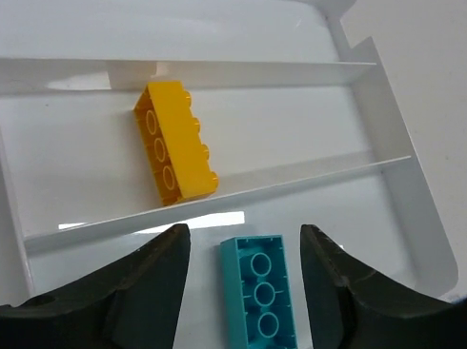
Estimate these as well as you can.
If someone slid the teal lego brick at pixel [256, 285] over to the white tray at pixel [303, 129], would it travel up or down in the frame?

up

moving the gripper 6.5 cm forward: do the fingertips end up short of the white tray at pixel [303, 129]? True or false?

true

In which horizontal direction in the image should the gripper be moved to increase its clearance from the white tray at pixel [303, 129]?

left

